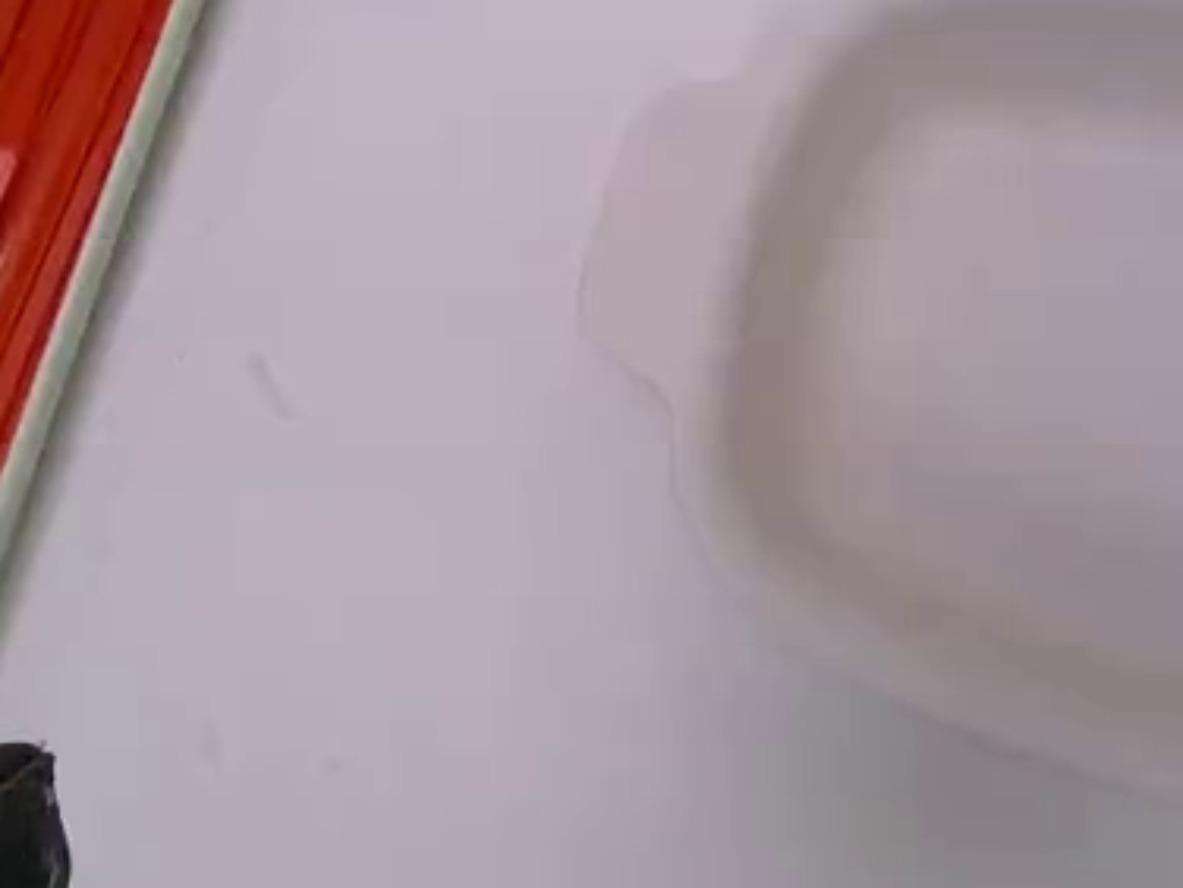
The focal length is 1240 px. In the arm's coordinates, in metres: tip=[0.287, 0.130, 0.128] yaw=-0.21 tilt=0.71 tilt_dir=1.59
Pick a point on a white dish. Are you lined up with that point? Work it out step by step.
White dish: pixel (1156, 404)
Going straight down, the gripper lands at: (822, 713)
Error right in the image ≈ 0.069 m
Error up in the image ≈ 0.060 m
Image right, in the arm's axes = (cos(yaw), sin(yaw)) = (cos(-0.21), sin(-0.21)) = (0.978, -0.208)
Image up, in the arm's axes = (-sin(yaw), cos(yaw)) = (0.208, 0.978)
Move = error right * image right + error up * image up = 0.069 * (0.978, -0.208) + 0.060 * (0.208, 0.978) = (0.080, 0.044) m
Goal = tip + move = (0.287, 0.130) + (0.080, 0.044) = (0.367, 0.174) m
Distance to move = sqrt(0.080^2 + 0.044^2) = 0.091 m
Lined up (within 0.02 m)? 0.091 >= 0.02, so no
